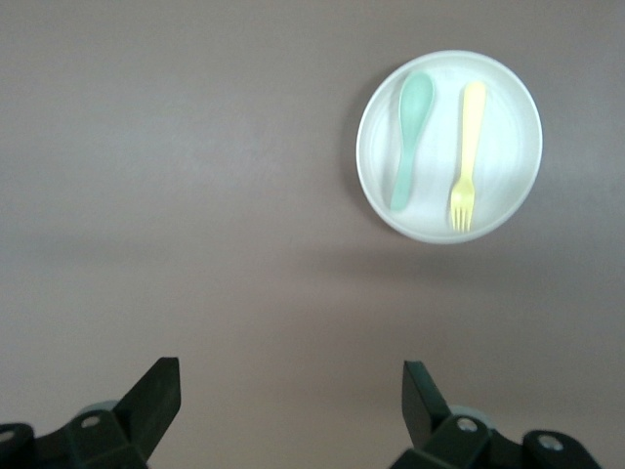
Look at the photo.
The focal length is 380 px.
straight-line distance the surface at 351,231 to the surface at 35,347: 43 centimeters.
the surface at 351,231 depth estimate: 45 centimeters.
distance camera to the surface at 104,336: 47 centimeters.
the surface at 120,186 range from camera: 44 centimeters.
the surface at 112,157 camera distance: 43 centimeters.
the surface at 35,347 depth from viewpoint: 48 centimeters.
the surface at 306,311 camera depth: 46 centimeters.
